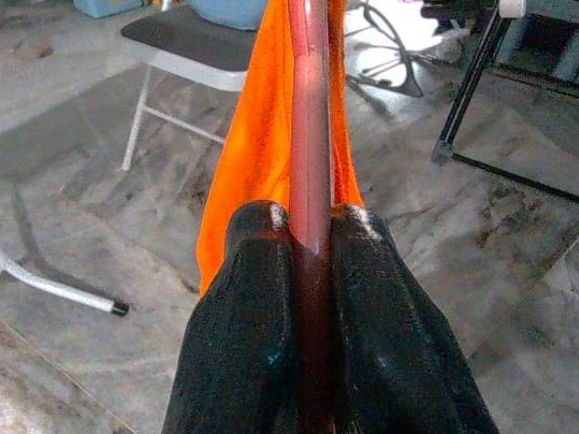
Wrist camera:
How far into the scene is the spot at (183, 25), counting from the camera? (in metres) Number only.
0.993
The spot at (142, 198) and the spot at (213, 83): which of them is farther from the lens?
spot at (142, 198)
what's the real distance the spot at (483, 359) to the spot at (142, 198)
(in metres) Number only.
0.882
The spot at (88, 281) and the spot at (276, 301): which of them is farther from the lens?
spot at (88, 281)
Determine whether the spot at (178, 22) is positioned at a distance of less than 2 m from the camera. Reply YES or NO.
YES
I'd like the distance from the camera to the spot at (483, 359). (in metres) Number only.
0.920
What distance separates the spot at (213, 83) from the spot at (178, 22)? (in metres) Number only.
0.252
